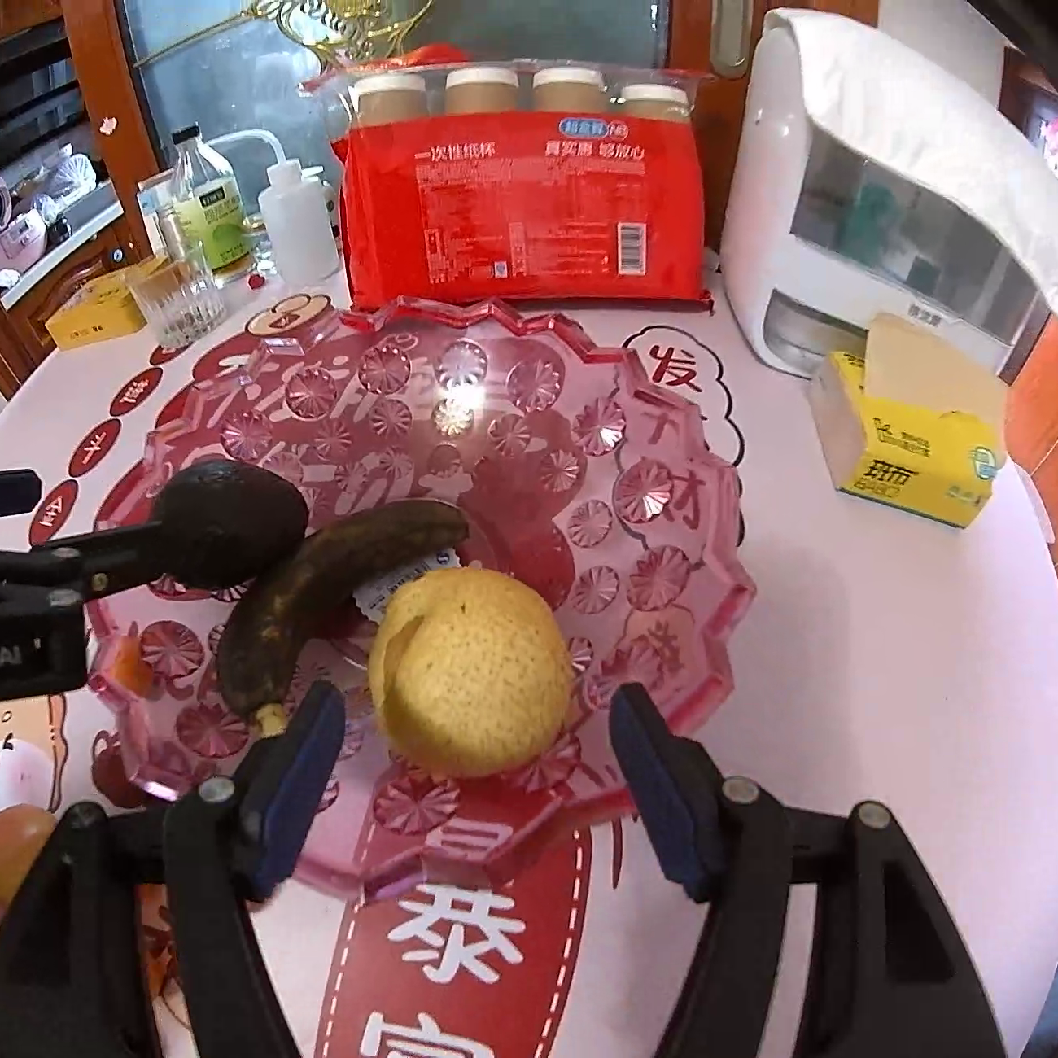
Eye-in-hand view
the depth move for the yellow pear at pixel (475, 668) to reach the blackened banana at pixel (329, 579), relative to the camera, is farther
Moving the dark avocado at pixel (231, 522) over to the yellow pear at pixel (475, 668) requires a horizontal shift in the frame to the right.
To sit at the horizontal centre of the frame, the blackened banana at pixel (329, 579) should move right.
